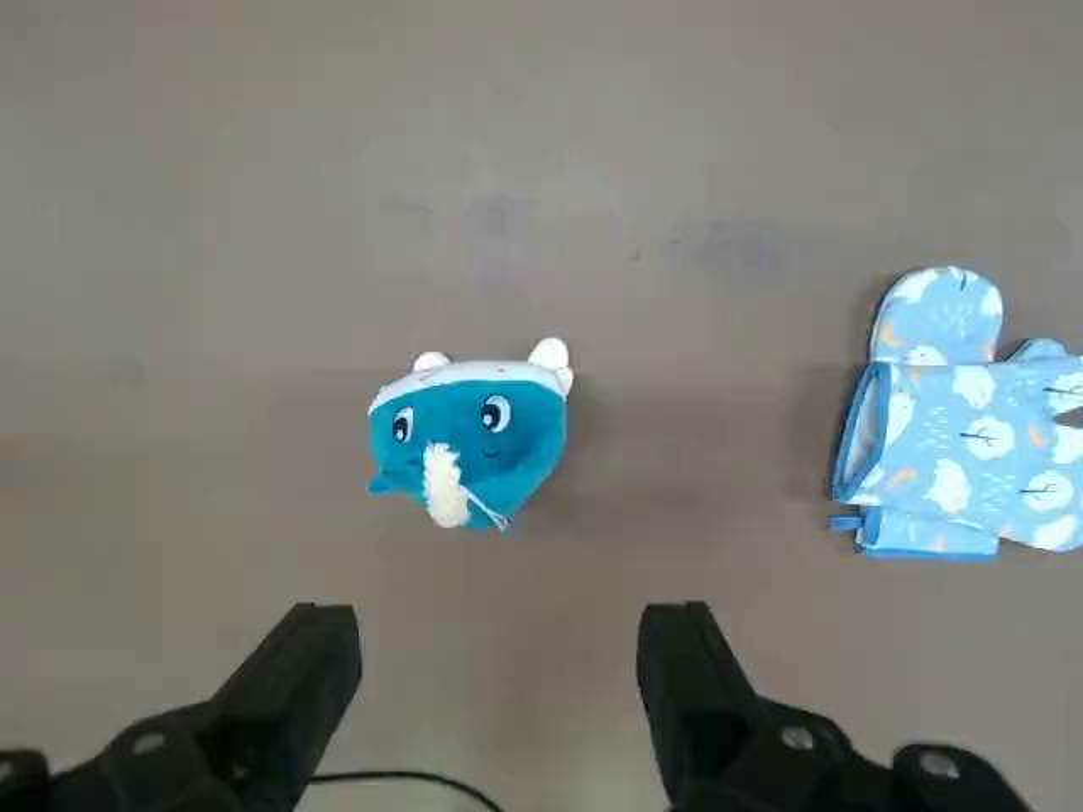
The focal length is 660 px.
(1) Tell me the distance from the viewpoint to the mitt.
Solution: The depth of the mitt is 0.559 m.
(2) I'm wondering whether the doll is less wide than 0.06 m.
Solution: No.
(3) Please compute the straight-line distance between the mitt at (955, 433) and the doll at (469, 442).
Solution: Between the mitt and the doll, the distance is 0.427 m.
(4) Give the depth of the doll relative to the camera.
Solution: The depth of the doll is 0.410 m.
